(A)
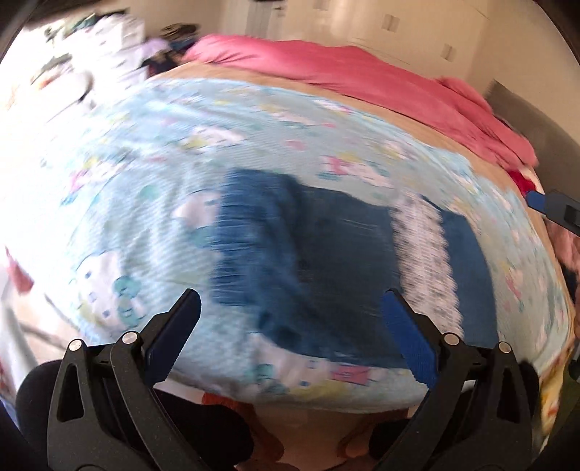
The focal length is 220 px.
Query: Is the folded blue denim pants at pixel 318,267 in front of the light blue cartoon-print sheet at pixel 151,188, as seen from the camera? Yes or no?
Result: Yes.
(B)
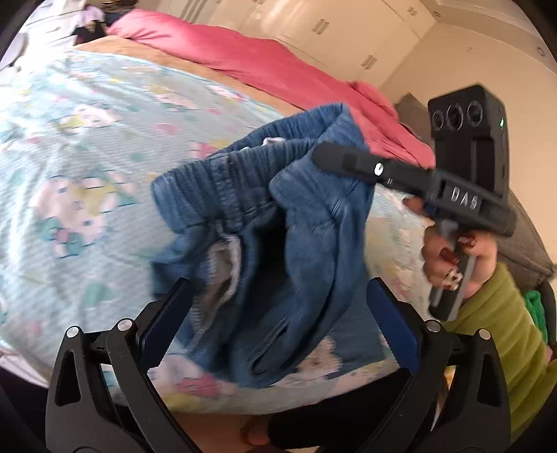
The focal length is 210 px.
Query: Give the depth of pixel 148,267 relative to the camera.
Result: Approximately 15.3 cm.
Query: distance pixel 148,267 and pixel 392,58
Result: Approximately 327.9 cm.
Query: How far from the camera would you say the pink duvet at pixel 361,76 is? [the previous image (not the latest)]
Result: Approximately 61.5 cm.
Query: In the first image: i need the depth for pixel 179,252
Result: Approximately 18.4 cm.
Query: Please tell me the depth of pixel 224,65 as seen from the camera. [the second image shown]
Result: Approximately 55.8 cm.
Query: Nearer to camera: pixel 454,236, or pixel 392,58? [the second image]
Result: Pixel 454,236.
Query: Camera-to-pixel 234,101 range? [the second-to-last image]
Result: Approximately 41.2 cm.
